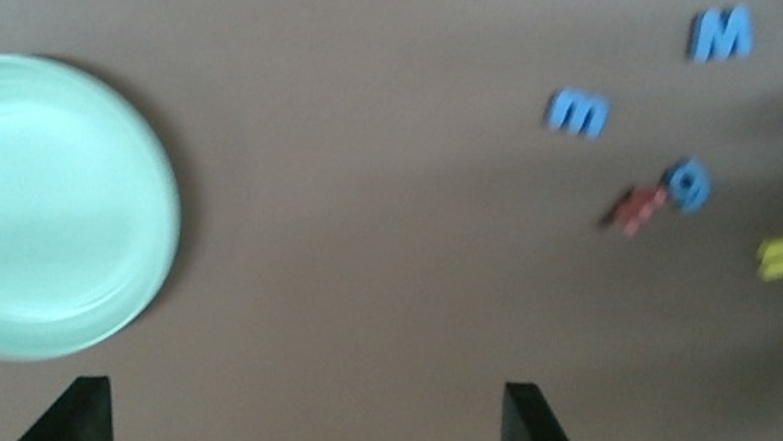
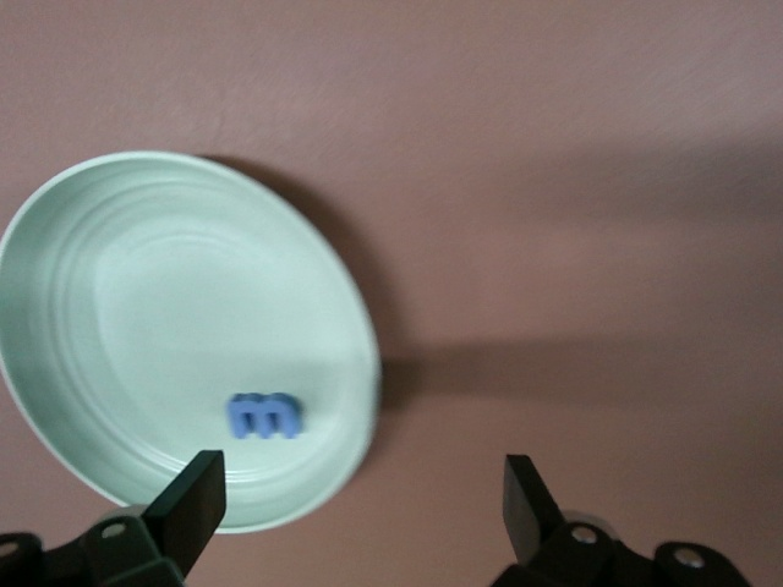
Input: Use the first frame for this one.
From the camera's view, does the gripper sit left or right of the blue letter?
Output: Left.
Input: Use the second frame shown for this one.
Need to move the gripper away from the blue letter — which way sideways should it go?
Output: Right.
